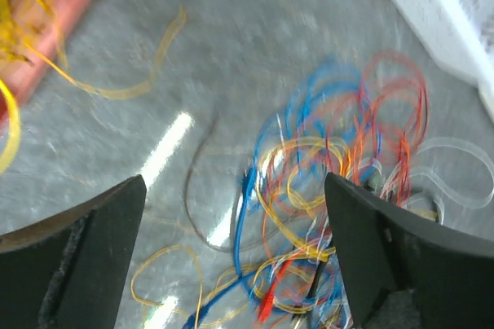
To line the gripper up with the orange tray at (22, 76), it needs to move 15.7cm to the left.
Along where the gripper points, the separation between its tips and the orange tray is 10.5cm.
